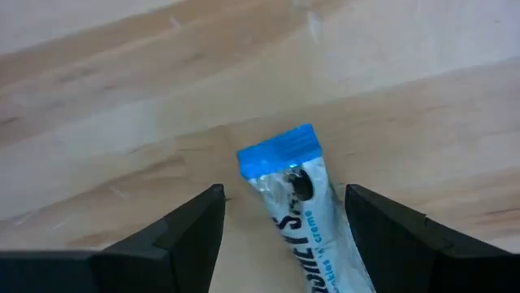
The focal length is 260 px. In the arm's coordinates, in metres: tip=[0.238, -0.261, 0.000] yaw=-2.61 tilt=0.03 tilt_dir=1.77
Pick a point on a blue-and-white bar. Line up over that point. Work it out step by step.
Blue-and-white bar: at (301, 212)
Going straight down, the gripper lands at: (286, 194)
Error right in the picture: about 0.005 m
Error up in the picture: about 0.001 m
Picture right, in the arm's axes = (cos(yaw), sin(yaw)) = (cos(-2.61), sin(-2.61)) = (-0.862, -0.507)
Picture up, in the arm's axes = (-sin(yaw), cos(yaw)) = (0.507, -0.862)
Move = error right * picture right + error up * picture up = 0.005 * (-0.862, -0.507) + 0.001 * (0.507, -0.862) = (-0.004, -0.003) m
New position = tip + move = (0.238, -0.261) + (-0.004, -0.003) = (0.234, -0.264) m
Length of the move = sqrt((-0.004)^2 + (-0.003)^2) = 0.005 m
Lined up to begin with (within 0.02 m)? 0.005 < 0.02, so yes
